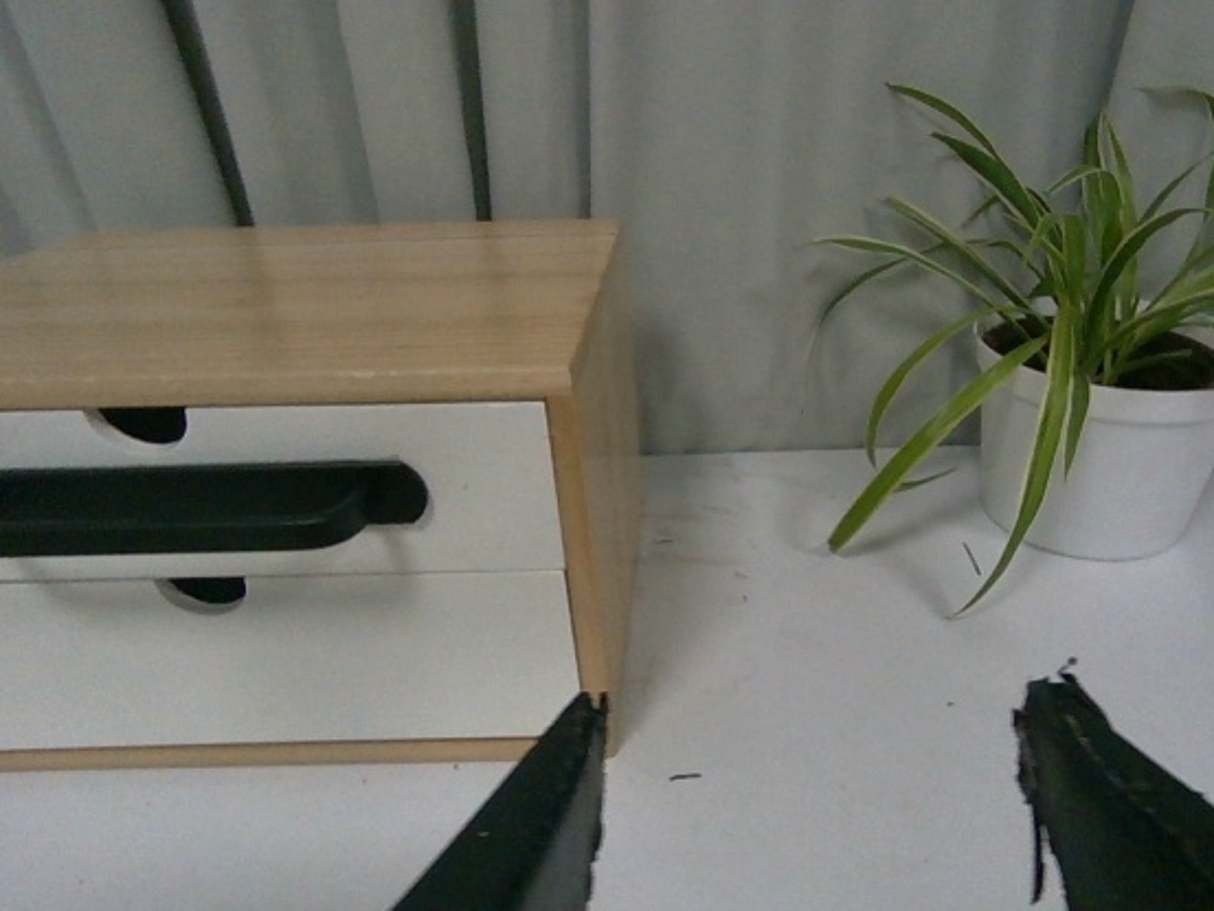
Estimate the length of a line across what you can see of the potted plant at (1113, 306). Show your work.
Physical span ≈ 27.1 cm
Edge pixels: (1111, 555), (1115, 127)
Span in pixels = √((1115 − 1111)² + (555 − 127)²) = 428 px
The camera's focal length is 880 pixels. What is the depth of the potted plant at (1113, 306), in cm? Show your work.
Distance from the camera = focal length × physical span / span in pixels = 880 × 27.1 / 428 = 55.7 cm
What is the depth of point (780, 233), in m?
0.609
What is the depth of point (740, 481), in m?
0.676
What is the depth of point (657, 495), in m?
0.664
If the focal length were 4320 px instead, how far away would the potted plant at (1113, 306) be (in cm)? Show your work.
Distance from the camera = focal length × physical span / span in pixels = 4320 × 27.1 / 428 = 273.5 cm
